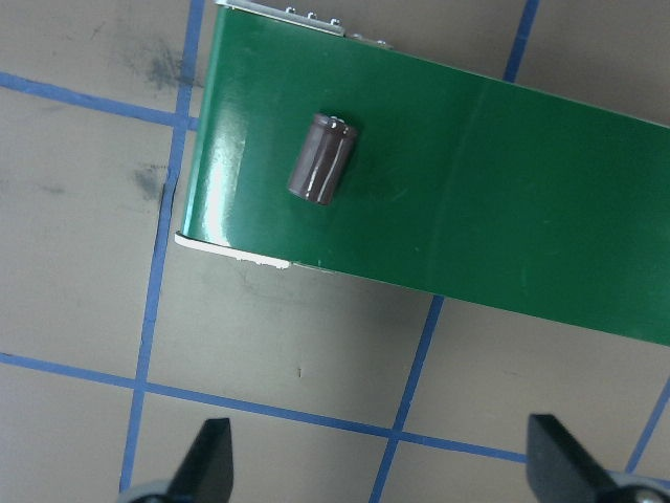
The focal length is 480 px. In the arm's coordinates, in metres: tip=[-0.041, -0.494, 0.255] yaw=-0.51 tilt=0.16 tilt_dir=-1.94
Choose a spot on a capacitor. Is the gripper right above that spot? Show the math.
Capacitor: pixel (322, 157)
Where the gripper would land: (349, 267)
Gap right in the picture ~ -0.018 m
Gap up in the picture ~ 0.077 m
Picture right, in the arm's axes = (cos(yaw), sin(yaw)) = (cos(-0.51), sin(-0.51)) = (0.873, -0.488)
Picture up, in the arm's axes = (-sin(yaw), cos(yaw)) = (0.488, 0.873)
Move = gap right * picture right + gap up * picture up = -0.018 * (0.873, -0.488) + 0.077 * (0.488, 0.873) = (0.022, 0.076) m
New position = tip + move = (-0.041, -0.494) + (0.022, 0.076) = (-0.019, -0.418) m
Distance to move = sqrt(0.022**2 + 0.076**2) = 0.079 m
Lined up (within 0.02 m)? 0.079 >= 0.02, so no
